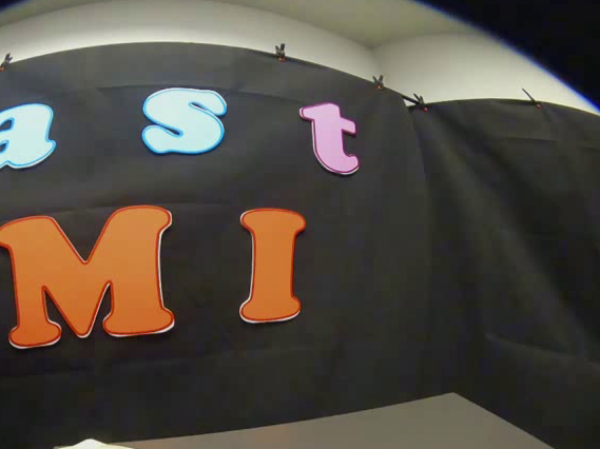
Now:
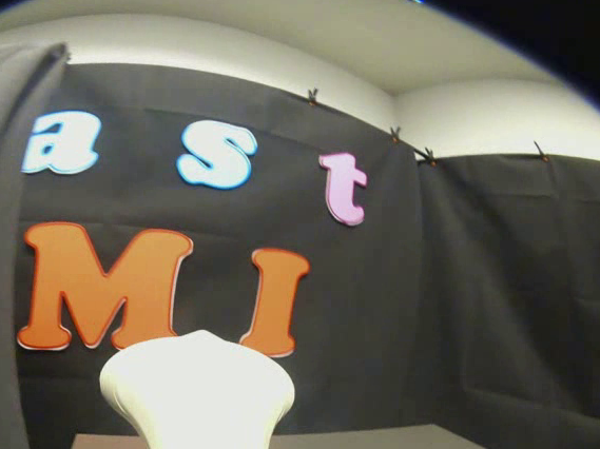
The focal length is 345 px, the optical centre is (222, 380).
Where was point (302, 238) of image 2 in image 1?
[292, 194]
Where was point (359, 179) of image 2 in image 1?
[347, 128]
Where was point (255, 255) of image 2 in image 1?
[244, 217]
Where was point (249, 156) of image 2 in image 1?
[220, 117]
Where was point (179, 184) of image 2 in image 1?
[149, 157]
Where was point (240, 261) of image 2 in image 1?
[228, 226]
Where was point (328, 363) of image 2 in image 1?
[339, 320]
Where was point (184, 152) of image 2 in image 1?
[148, 123]
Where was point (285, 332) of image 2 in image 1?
[288, 294]
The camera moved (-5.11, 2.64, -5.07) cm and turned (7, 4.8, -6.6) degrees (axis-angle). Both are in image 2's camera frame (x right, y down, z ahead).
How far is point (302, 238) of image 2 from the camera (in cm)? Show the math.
Same point in image 1: (292, 194)
Lens distortion: too large to triangulate
Estimated depth ≈ 81.5 cm
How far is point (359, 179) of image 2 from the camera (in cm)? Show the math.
Same point in image 1: (347, 128)
Lens distortion: too large to triangulate
Estimated depth ≈ 82.8 cm
